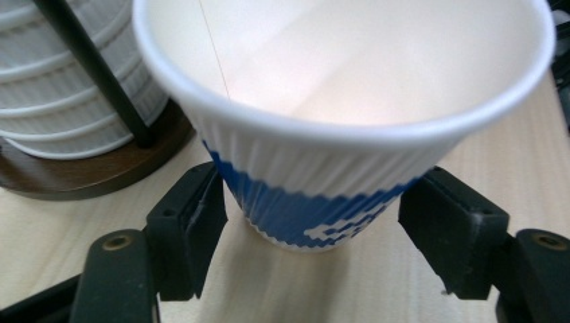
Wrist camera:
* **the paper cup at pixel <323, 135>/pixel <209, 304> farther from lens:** pixel <209, 304>
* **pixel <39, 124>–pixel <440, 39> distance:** 12.9 centimeters
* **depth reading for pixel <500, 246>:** 6.2 centimeters
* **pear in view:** no
